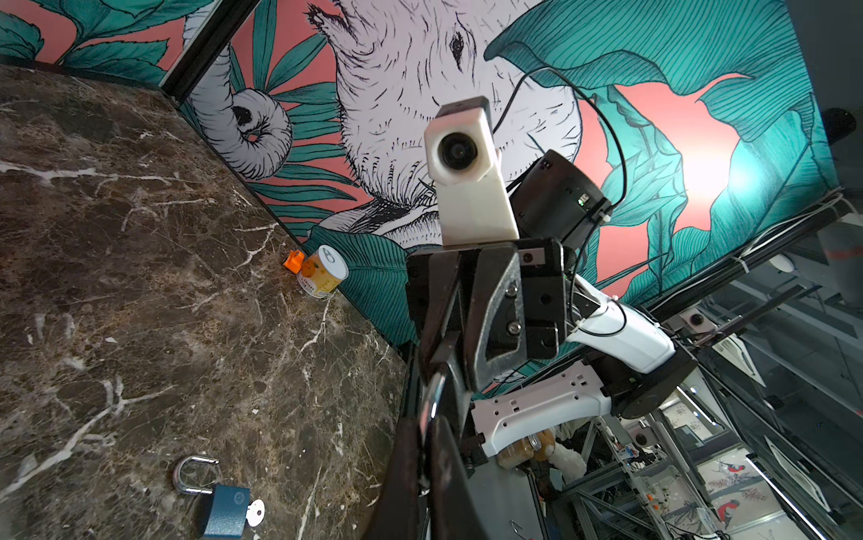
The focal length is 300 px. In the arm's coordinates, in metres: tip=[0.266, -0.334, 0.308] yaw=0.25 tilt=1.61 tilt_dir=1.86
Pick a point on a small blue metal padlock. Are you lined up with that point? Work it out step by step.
Small blue metal padlock: at (232, 509)
Where the gripper would land if it went straight down: below the picture
Offset right in the picture ≈ 0.054 m
Offset up in the picture ≈ 0.110 m
Picture right, in the arm's axes = (cos(yaw), sin(yaw)) = (cos(0.25), sin(0.25)) = (0.969, 0.247)
Picture up, in the arm's axes = (-sin(yaw), cos(yaw)) = (-0.247, 0.969)
Move = offset right × picture right + offset up × picture up = 0.054 × (0.969, 0.247) + 0.110 × (-0.247, 0.969) = (0.025, 0.120) m
New position = tip + move = (0.266, -0.334) + (0.025, 0.120) = (0.291, -0.214) m
Length of the move = √(0.025² + 0.120²) = 0.123 m
Lined up (within 0.02 m)? 0.123 ≥ 0.02, so no
